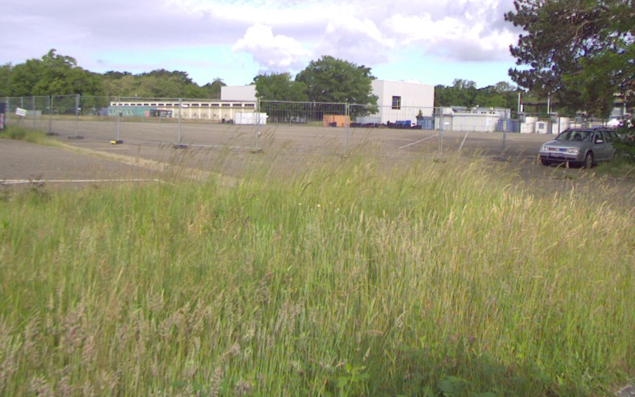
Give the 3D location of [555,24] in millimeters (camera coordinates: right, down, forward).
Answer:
(10057, -7051, 23976)

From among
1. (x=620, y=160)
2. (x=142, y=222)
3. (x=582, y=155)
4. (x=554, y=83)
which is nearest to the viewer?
(x=142, y=222)

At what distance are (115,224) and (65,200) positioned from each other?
1.21 m

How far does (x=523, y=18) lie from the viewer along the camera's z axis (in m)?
25.5

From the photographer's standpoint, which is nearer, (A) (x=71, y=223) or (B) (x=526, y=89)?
(A) (x=71, y=223)

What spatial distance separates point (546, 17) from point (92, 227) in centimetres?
2525

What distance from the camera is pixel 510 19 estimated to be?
2584 centimetres

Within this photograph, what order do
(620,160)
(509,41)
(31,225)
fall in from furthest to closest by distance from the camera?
(509,41) > (620,160) > (31,225)

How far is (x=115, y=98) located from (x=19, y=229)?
72.0 feet

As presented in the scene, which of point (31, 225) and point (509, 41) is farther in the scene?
point (509, 41)

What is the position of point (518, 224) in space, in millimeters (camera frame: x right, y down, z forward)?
(2281, 276, 6664)

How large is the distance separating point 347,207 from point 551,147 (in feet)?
58.1

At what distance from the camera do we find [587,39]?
2616 cm

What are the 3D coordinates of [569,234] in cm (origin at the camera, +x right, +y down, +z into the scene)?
(288, 38, 673)

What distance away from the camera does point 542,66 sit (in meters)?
24.5

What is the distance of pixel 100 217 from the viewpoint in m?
5.67

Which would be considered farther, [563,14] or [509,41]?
[509,41]

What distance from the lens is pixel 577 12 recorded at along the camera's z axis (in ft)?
83.0

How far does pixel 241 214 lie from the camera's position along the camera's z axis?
212 inches

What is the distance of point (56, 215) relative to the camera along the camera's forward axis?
565 cm

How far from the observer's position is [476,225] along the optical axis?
6.33 metres

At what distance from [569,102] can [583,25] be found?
342 cm

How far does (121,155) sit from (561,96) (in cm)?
1876
